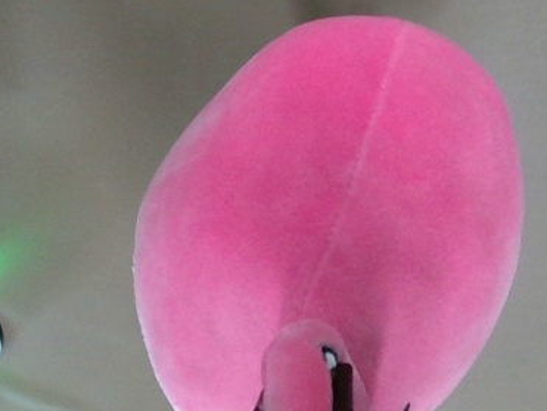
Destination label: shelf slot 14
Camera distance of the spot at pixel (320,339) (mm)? 141
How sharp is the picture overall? Slightly soft and grainy
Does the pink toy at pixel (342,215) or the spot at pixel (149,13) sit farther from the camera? spot at pixel (149,13)
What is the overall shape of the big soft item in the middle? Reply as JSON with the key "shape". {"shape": "rounded oval"}
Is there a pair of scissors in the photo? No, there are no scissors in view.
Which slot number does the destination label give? Slot 14
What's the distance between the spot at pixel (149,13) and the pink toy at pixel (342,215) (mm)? 417
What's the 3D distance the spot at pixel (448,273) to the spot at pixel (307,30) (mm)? 112
